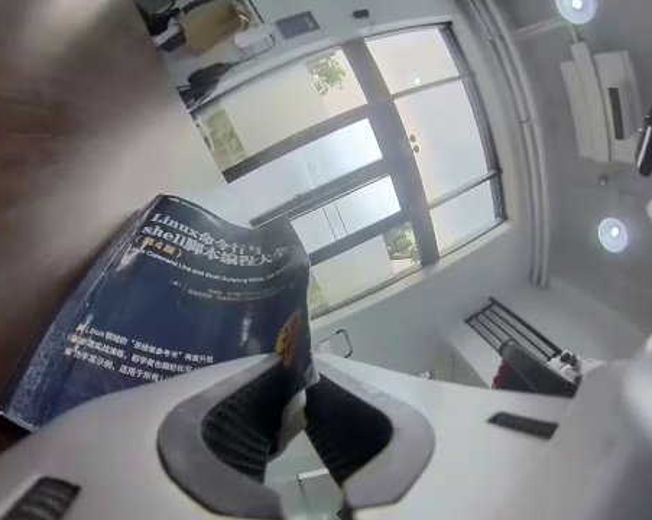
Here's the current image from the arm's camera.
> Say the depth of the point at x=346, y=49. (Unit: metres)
2.19 metres.
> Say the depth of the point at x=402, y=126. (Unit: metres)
2.74 metres.
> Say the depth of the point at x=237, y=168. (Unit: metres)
2.50 metres.
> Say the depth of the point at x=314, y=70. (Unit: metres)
2.26 metres.
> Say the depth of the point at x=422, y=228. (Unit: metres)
3.35 metres.
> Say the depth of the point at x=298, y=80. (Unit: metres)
2.27 metres.
